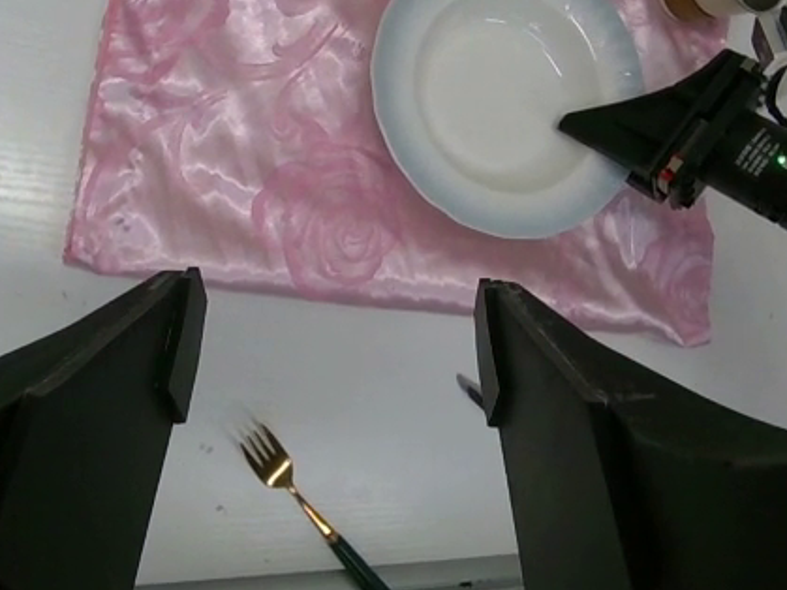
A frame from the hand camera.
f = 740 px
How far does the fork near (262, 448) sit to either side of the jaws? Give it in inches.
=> left 2.4
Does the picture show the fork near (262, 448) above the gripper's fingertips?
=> no
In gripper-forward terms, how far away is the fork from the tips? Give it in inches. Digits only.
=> 4.1
